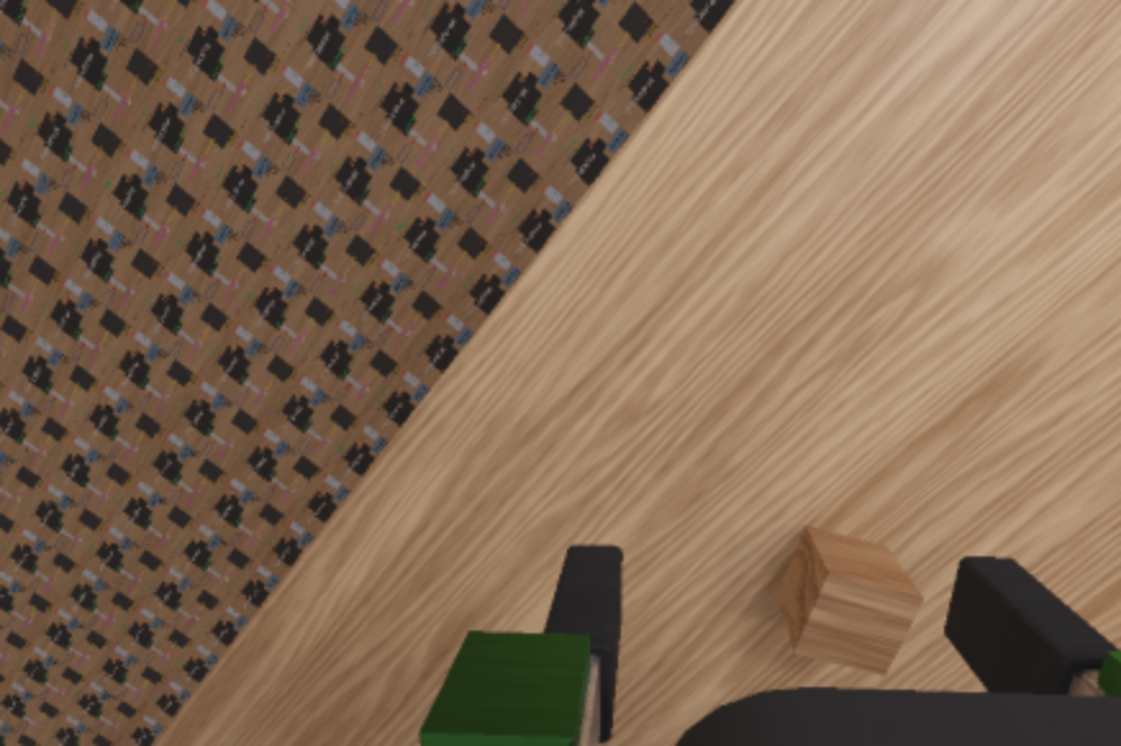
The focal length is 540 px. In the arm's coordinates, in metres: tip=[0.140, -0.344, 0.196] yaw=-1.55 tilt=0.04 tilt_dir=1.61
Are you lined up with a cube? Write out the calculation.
Cube: at (847, 601)
Where the gripper would land: (726, 410)
Offset right in the picture ≈ 0.045 m
Offset up in the picture ≈ -0.061 m
Picture right, in the arm's axes = (cos(yaw), sin(yaw)) = (cos(-1.55), sin(-1.55)) = (0.021, -1.000)
Picture up, in the arm's axes = (-sin(yaw), cos(yaw)) = (1.000, 0.021)
Move = offset right × picture right + offset up × picture up = 0.045 × (0.021, -1.000) + (-0.061) × (1.000, 0.021) = (-0.060, -0.046) m
Target = tip + move = (0.140, -0.344) + (-0.060, -0.046) = (0.080, -0.390) m
Distance to move = √((-0.060)² + (-0.046)²) = 0.076 m
Lined up (within 0.02 m)? 0.076 ≥ 0.02, so no
